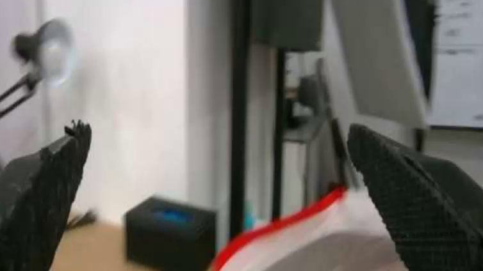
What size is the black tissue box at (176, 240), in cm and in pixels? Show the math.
Physical size ≈ 22.1 cm
Edges: (125, 227), (214, 250)
Size in pixels = √((214 - 125)² + (250 - 227)²) = 92 px
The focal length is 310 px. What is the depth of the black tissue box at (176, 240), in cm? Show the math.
Distance from the camera = focal length · physical size / size in pixels = 310 · 22.1 / 92 = 74.5 cm
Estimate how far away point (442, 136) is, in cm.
223.4
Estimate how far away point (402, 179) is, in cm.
9.3
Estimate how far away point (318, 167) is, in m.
2.445
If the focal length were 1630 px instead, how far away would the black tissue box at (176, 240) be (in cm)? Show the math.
Distance from the camera = focal length · physical size / size in pixels = 1630 · 22.1 / 92 = 391.6 cm
